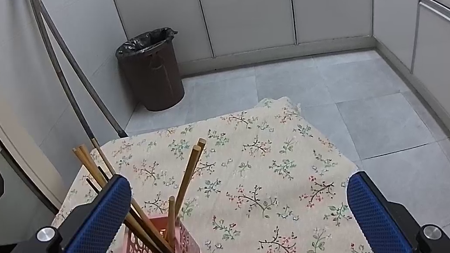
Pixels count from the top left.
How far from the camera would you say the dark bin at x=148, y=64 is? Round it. 103 cm or so.
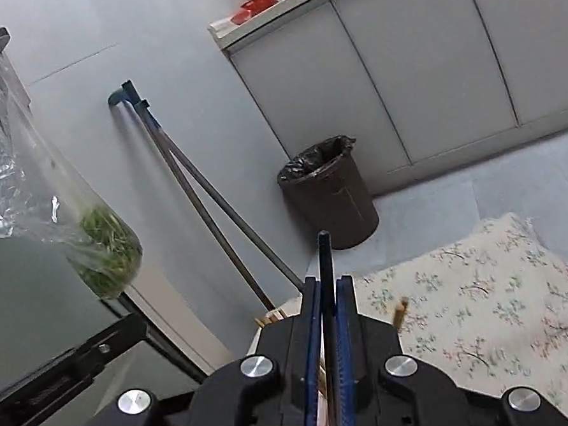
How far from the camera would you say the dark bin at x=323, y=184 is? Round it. 117 cm or so.
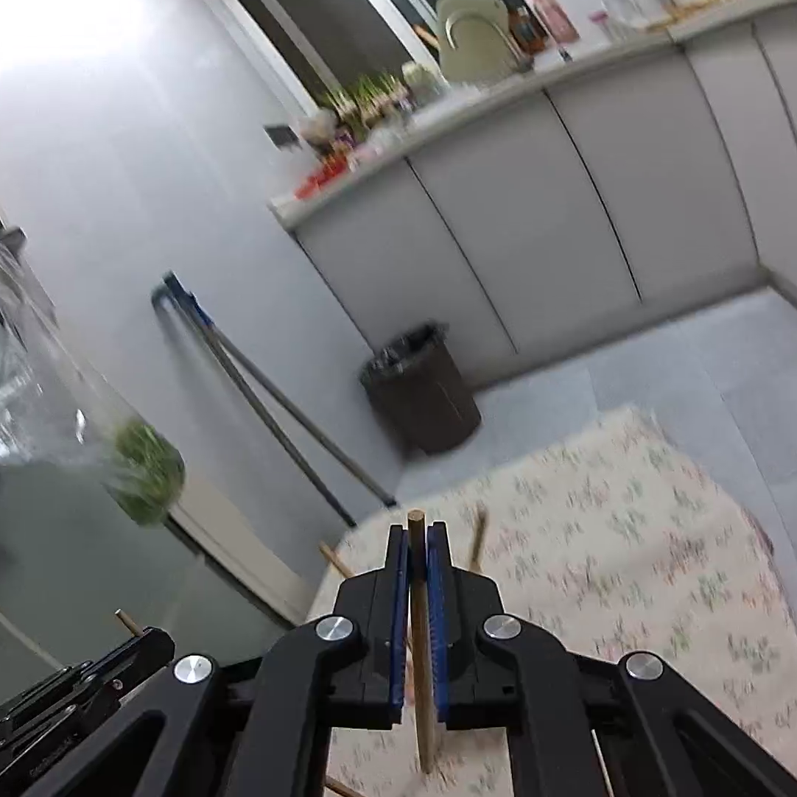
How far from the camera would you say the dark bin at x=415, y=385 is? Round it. 116 cm or so.
